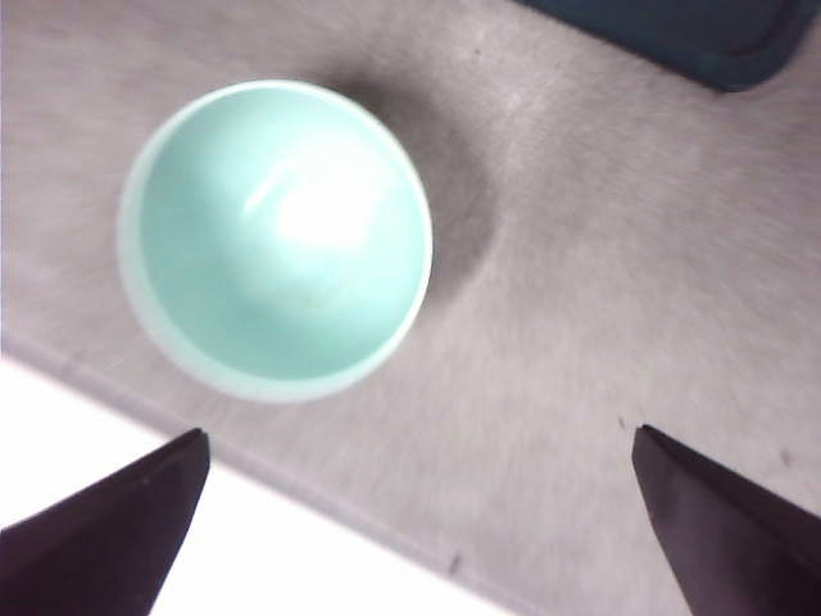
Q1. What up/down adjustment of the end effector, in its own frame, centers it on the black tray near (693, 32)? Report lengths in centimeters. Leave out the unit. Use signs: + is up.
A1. 9.1

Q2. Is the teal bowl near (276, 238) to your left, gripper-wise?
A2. yes

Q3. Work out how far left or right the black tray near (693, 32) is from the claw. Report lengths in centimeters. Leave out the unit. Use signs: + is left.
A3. -11.1

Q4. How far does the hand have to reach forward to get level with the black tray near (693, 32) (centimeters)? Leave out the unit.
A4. 15.9

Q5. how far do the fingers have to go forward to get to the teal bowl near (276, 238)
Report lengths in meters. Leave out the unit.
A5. 0.165

